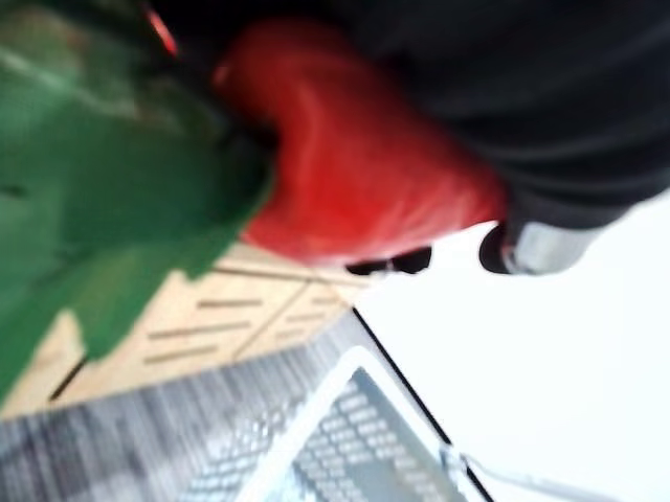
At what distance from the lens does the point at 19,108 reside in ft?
0.381

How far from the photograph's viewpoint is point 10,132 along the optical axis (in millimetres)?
118

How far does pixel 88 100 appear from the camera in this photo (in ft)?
0.413

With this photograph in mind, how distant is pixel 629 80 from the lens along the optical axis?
9.9cm

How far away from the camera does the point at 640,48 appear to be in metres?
0.090

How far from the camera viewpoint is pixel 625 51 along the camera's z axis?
9.1cm

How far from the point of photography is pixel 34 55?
0.114 meters
